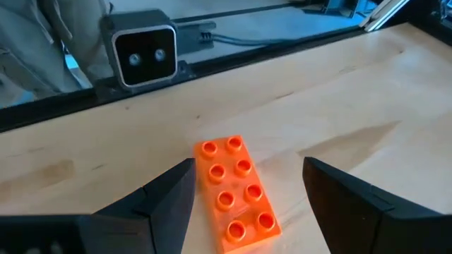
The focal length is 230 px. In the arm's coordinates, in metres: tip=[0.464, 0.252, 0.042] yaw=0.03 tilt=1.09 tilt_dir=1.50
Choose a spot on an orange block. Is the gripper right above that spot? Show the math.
Orange block: at (245, 226)
Going straight down, the gripper lands at: (241, 189)
Error right in the picture ≈ 0.001 m
Error up in the picture ≈ -0.019 m
Picture right, in the arm's axes = (cos(yaw), sin(yaw)) = (cos(0.03), sin(0.03)) = (1.000, 0.030)
Picture up, in the arm's axes = (-sin(yaw), cos(yaw)) = (-0.030, 1.000)
Move = error right * picture right + error up * picture up = 0.001 * (1.000, 0.030) + (-0.019) * (-0.030, 1.000) = (0.002, -0.019) m
New position = tip + move = (0.464, 0.252) + (0.002, -0.019) = (0.466, 0.233) m
Length of the move = sqrt(0.002^2 + (-0.019)^2) = 0.019 m
Lined up (within 0.02 m)? 0.019 < 0.02, so yes
